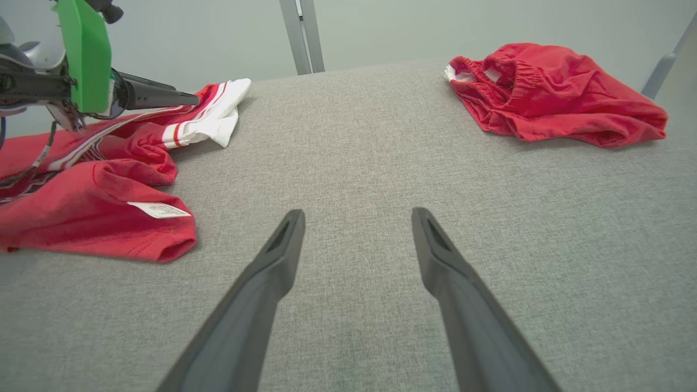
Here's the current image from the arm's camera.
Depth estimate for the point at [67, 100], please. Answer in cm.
About 20.9 cm.
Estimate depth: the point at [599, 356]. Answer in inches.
It's 5.4 in away.
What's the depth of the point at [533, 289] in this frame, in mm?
159 mm.
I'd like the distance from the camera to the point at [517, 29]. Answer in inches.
The camera is 26.9 in from the point at [517, 29].
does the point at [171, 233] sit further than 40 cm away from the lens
Nope.
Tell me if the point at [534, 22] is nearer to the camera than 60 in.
Yep.
